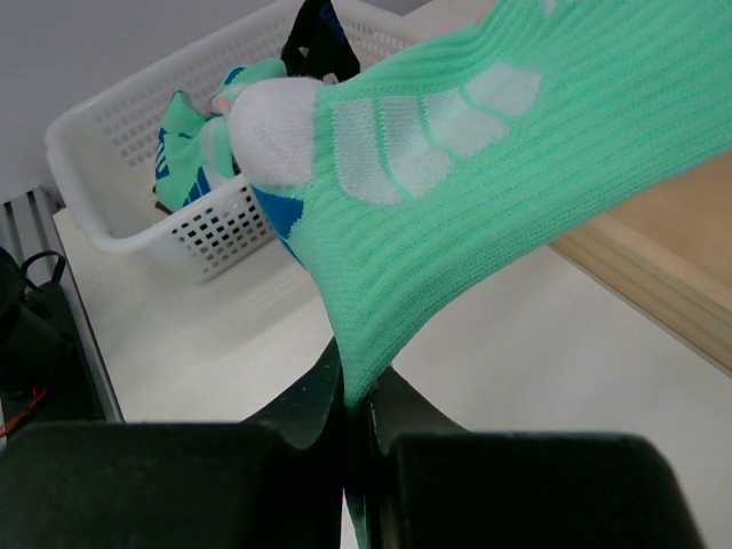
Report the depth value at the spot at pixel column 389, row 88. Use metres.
~0.107 metres
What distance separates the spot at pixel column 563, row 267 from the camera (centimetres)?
~35.9 centimetres
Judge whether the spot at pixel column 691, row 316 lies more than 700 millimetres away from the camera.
No
